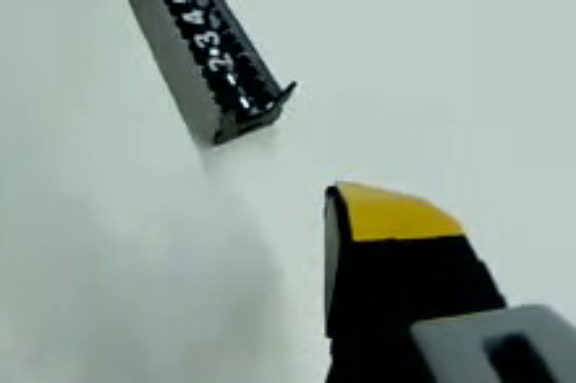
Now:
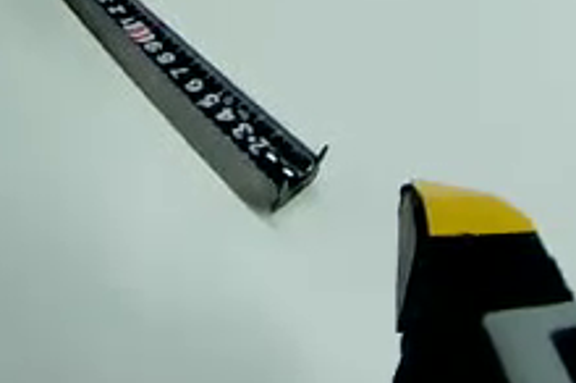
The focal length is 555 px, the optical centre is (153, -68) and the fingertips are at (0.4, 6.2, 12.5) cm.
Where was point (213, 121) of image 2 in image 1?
[176, 20]
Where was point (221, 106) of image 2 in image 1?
[192, 5]
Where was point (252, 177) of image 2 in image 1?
[201, 96]
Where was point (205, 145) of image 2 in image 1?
[160, 44]
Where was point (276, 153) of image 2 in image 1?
[237, 76]
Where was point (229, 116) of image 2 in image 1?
[197, 19]
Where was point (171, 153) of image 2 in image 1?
[127, 45]
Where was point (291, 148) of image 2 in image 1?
[256, 75]
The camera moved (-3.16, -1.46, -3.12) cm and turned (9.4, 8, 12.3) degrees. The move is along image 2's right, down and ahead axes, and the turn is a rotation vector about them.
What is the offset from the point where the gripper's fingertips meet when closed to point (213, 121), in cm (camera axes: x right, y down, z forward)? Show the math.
Same point in image 1: (176, 20)
Lens distortion: small
Without the rotation = (176, 20) rotated by (-9.4, -8, -12.3) degrees = (127, 118)
Disparity in x = 127 − 213 = -86 px
Pixels from centre = 127 − 153 = -26 px
Depth = (focal length × move right − pixels from centre × move ahead) / disparity = (555 × (-3.16) − (-26) × (-3.12)) / (-86) = (-1753.8 − 81.12) / (-86) = -1834.92 / (-86) = 21.3 cm
Right of the camera ≈ 2.4 cm
Down from the camera ≈ 7.6 cm
Offset = (right, down, depth) − fingertips = (2.4, 7.6, 21.3) − (0.4, 6.2, 12.5) = (2.0, 1.4, 8.8) cm
Would closing now pinch that exact spot? no
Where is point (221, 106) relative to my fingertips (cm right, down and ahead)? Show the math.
Same point in image 1: (192, 5)
Lens distortion: small
Without the rotation = (192, 5) rotated by (-9.4, -8, -12.3) degrees = (140, 98)
Disparity in x = 140 − 221 = -81 px
Pixels from centre = 140 − 153 = -13 px
Depth = (focal length × move right − pixels from centre × move ahead) / disparity = (555 × (-3.16) − (-13) × (-3.12)) / (-81) = (-1753.8 − 40.56) / (-81) = -1794.36 / (-81) = 22.2 cm
Right of the camera ≈ 2.8 cm
Down from the camera ≈ 7.2 cm
Offset = (right, down, depth) − fingertips = (2.8, 7.2, 22.2) − (0.4, 6.2, 12.5) = (2.4, 1.0, 9.7) cm
Would closing now pinch that exact spot? no
